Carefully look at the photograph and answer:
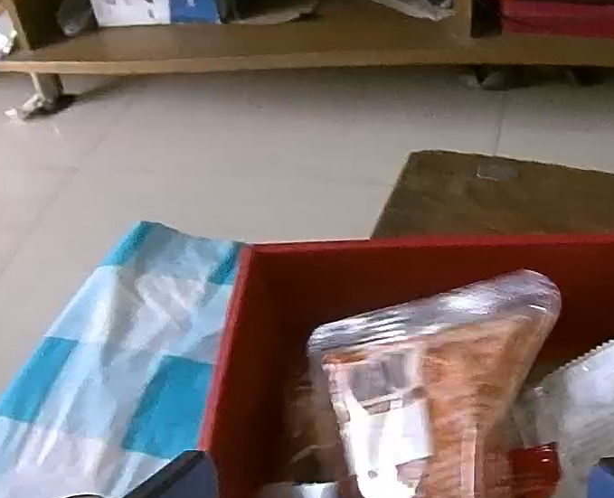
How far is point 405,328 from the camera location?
8.49 inches

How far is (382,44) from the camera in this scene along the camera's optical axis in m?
0.816

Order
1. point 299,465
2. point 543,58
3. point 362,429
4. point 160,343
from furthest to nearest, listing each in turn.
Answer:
point 543,58 → point 160,343 → point 299,465 → point 362,429

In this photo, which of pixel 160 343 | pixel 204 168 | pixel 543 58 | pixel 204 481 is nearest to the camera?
pixel 204 481

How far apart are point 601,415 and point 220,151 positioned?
747 millimetres

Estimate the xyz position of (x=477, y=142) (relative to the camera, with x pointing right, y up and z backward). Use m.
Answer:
(0.212, 0.137, -0.830)

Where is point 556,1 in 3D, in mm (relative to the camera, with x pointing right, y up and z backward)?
(284, 299, -725)

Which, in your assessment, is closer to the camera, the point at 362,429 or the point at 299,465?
the point at 362,429

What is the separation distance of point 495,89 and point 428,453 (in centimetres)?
80.6

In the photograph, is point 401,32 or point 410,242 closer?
point 410,242

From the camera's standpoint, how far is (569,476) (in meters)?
0.211

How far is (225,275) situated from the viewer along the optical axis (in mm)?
371

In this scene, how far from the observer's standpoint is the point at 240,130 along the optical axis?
3.067ft

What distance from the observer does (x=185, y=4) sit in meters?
0.922

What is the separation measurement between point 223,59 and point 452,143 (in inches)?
12.48

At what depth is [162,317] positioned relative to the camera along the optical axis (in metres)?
0.349

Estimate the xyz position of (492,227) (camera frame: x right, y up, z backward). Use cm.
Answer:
(10.9, 1.4, -39.1)

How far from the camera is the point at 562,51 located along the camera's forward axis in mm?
750

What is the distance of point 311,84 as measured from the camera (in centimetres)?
98.7

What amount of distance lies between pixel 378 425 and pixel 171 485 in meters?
0.095

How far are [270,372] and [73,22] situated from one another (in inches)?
36.30

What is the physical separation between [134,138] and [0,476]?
744mm

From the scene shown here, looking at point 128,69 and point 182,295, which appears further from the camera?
point 128,69
